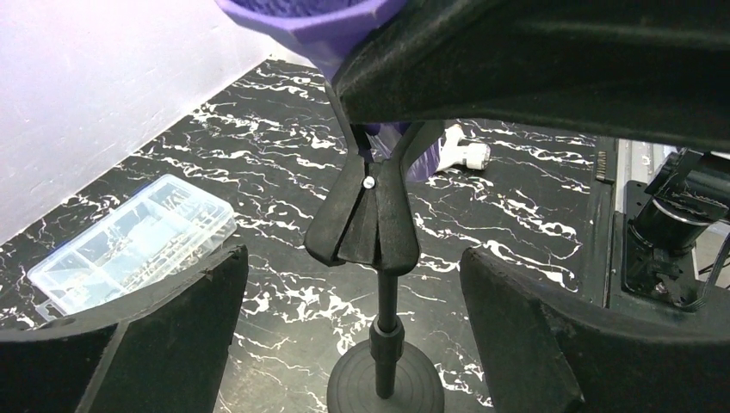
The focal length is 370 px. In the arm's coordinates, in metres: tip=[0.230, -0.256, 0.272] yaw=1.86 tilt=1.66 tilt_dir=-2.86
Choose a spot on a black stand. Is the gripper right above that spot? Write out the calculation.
Black stand: at (384, 378)
Where the gripper would land: (352, 254)
Offset right in the image ≈ 0.016 m
Offset up in the image ≈ 0.023 m, ignoring height (the point only appears below the landing spot because of the viewpoint)
Image right, in the arm's axes = (cos(yaw), sin(yaw)) = (cos(1.86), sin(1.86)) = (-0.285, 0.958)
Image up, in the arm's axes = (-sin(yaw), cos(yaw)) = (-0.958, -0.285)
Move = offset right × image right + offset up × image up = 0.016 × (-0.285, 0.958) + 0.023 × (-0.958, -0.285) = (-0.027, 0.009) m
Target = tip + move = (0.230, -0.256) + (-0.027, 0.009) = (0.203, -0.247) m
Length of the move = √((-0.027)² + 0.009²) = 0.028 m
Lined up (within 0.02 m)? 0.028 ≥ 0.02, so no
